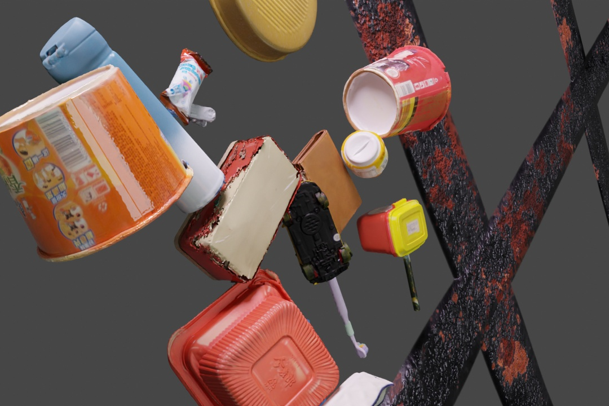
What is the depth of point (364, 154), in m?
0.75
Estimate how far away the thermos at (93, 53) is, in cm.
52.8
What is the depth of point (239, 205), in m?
0.57
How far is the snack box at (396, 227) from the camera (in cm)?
80.8
